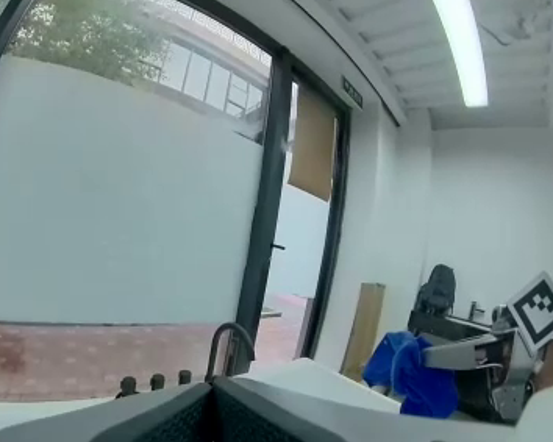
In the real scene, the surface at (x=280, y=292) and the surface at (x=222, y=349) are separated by 0.57 m, point to point.
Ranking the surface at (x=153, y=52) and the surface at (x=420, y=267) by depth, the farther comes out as the surface at (x=420, y=267).
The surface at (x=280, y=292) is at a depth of 1.67 m.
